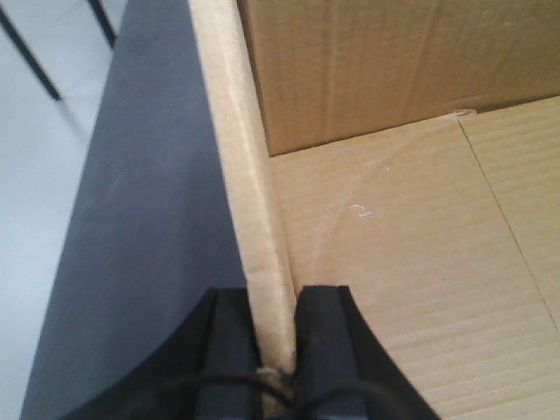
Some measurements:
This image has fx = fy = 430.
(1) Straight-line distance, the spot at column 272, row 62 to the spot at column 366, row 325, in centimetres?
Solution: approximately 17.8 centimetres
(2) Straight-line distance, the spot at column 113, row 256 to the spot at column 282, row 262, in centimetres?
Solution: approximately 44.7 centimetres
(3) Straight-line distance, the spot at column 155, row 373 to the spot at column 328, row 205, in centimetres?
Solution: approximately 23.9 centimetres
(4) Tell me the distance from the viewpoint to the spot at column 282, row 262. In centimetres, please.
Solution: approximately 9.7 centimetres
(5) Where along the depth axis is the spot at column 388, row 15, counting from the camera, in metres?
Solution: approximately 0.233 metres
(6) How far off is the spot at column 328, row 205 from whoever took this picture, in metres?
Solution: approximately 0.305 metres
